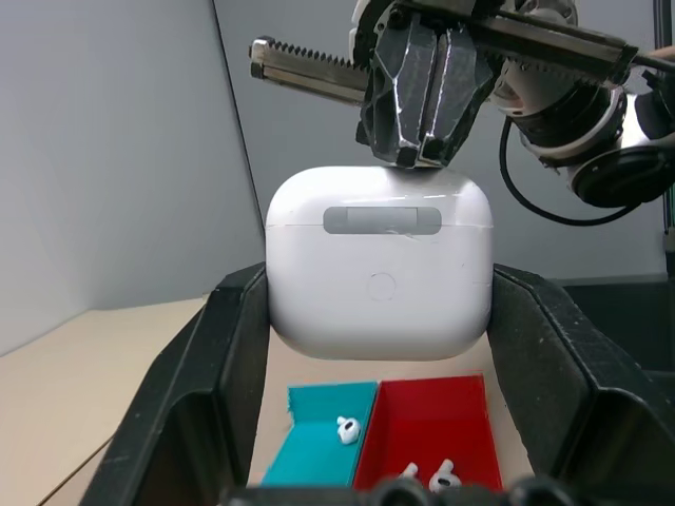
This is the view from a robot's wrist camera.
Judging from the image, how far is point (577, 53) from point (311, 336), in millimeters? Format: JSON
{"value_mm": 104}
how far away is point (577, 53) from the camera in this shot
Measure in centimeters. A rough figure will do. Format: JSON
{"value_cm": 11}
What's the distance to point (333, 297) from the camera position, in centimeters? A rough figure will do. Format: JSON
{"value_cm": 9}
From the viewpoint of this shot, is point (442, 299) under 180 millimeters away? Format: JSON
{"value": true}
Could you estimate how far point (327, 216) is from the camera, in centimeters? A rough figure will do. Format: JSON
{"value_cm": 9}
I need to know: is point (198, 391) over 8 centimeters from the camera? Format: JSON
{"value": false}
